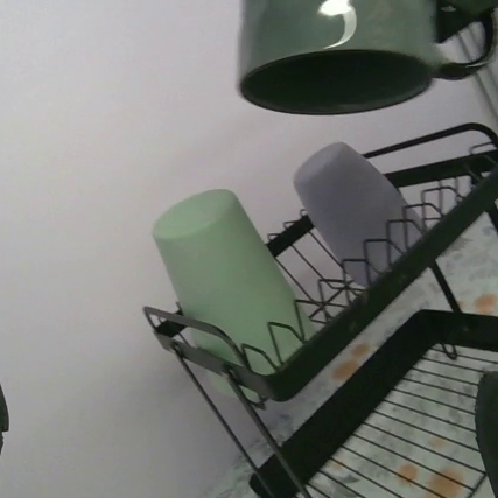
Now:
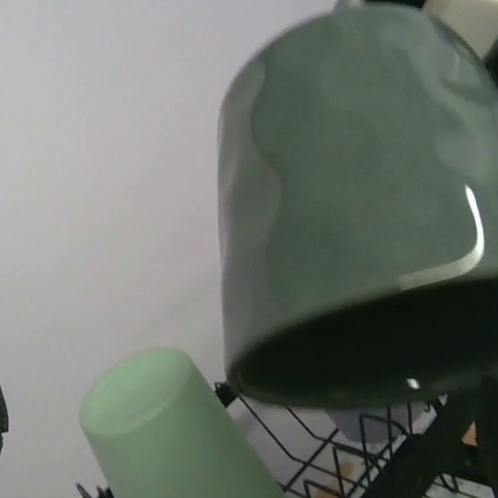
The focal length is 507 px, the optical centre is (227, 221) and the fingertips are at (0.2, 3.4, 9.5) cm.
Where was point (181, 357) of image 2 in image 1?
[228, 194]
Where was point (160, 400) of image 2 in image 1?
[212, 215]
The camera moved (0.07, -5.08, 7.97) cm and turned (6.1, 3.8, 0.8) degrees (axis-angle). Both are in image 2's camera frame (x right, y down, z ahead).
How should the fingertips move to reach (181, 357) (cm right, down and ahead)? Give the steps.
Match in image 1: (228, 194)
Lens distortion: small
Corrected for the turn = (228, 194) rotated by (-6.1, -3.8, -0.8) degrees = (194, 248)
Disparity in y = 248 − 357 = -109 px
Pixels from centre = 248 − 221 = 27 px
Depth = (focal length × move down − pixels from centre × move ahead) / disparity = (507 × (-5.08) − 27 × 7.97) / (-109) = (-2575.56 − 215.19) / (-109) = -2790.75 / (-109) = 25.6 cm
Right of the camera = (x − centre x) × depth / focal length = (181 − 227) × 25.6 / 507 = -2.3 cm
Down from the camera = (y − centre y) × depth / focal length = (357 − 221) × 25.6 / 507 = 6.9 cm
From the fingertips = (right, down, depth) − fingertips = (-2.3, 6.9, 25.6) − (0.2, 3.4, 9.5) = (-2.5, 3.5, 16.1) cm
Would the fingertips close on that exact spot? no
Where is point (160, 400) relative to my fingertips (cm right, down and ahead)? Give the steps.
Match in image 1: (212, 215)
Lens distortion: small
Corrected for the turn = (212, 215) rotated by (-6.1, -3.8, -0.8) degrees = (178, 270)
Disparity in y = 270 − 400 = -130 px
Pixels from centre = 270 − 221 = 49 px
Depth = (focal length × move down − pixels from centre × move ahead) / disparity = (507 × (-5.08) − 49 × 7.97) / (-130) = (-2575.56 − 390.53) / (-130) = -2966.09 / (-130) = 22.8 cm
Right of the camera = (x − centre x) × depth / focal length = (160 − 227) × 22.8 / 507 = -3.0 cm
Down from the camera = (y − centre y) × depth / focal length = (400 − 221) × 22.8 / 507 = 8.0 cm
From the fingertips = (right, down, depth) − fingertips = (-3.0, 8.0, 22.8) − (0.2, 3.4, 9.5) = (-3.2, 4.6, 13.3) cm
Would the fingertips close on that exact spot? no
